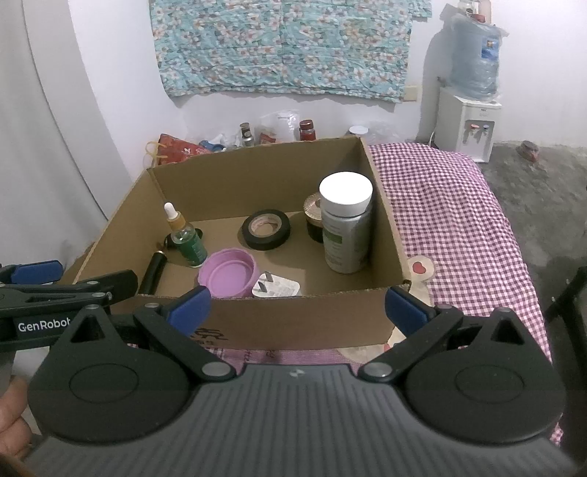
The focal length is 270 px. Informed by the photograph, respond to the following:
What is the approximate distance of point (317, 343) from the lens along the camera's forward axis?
0.240 m

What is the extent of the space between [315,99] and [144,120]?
34.25 inches

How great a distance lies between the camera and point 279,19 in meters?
1.036

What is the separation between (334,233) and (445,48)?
4.751ft

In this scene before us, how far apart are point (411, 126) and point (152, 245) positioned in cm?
147.8

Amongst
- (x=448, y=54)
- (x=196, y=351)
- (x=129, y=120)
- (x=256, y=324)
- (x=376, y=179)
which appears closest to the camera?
(x=196, y=351)

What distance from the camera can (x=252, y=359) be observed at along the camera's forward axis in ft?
0.824

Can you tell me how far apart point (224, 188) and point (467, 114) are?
49.35 inches

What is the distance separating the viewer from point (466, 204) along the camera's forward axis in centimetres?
36.0

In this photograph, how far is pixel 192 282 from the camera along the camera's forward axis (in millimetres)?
333

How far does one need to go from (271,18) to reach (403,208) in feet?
3.926

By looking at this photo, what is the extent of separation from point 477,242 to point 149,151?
126.0cm

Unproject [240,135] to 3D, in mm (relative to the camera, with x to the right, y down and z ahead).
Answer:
(-305, -487, 1408)

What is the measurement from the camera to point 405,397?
0.151ft

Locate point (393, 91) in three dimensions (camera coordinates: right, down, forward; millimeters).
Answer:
(504, -701, 1256)

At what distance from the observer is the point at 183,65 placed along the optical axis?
3.883ft

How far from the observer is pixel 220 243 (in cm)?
38.1

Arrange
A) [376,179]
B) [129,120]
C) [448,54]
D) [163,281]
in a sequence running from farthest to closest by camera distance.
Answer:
1. [448,54]
2. [129,120]
3. [163,281]
4. [376,179]

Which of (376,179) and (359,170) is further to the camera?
(359,170)

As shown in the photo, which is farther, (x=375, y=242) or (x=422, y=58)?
(x=422, y=58)

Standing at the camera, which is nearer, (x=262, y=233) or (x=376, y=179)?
(x=376, y=179)

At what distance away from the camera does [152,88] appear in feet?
3.599

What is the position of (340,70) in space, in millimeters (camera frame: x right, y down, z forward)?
(217, -779, 1212)
